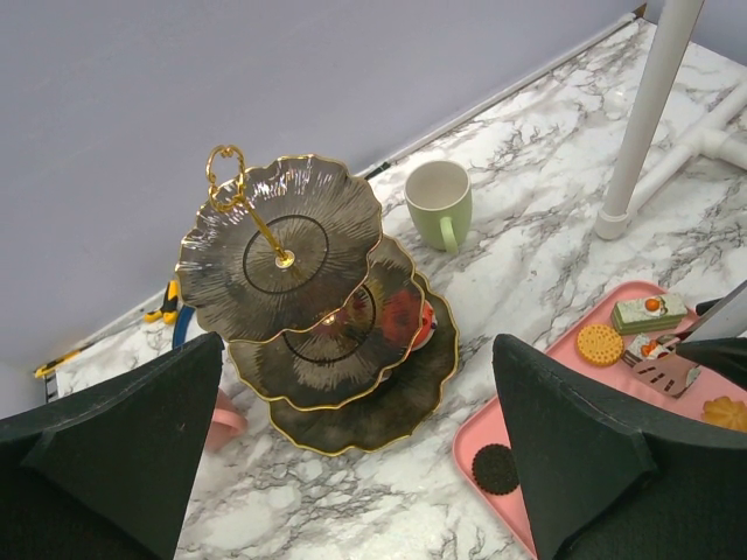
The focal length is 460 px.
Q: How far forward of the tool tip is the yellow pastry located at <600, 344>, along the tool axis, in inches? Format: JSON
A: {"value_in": 7.5}
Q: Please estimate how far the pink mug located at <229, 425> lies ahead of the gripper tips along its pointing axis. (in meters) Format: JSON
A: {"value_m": 0.114}
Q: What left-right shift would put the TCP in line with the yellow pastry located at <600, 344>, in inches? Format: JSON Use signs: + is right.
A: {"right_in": 9.9}
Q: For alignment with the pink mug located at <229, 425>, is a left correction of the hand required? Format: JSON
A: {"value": true}
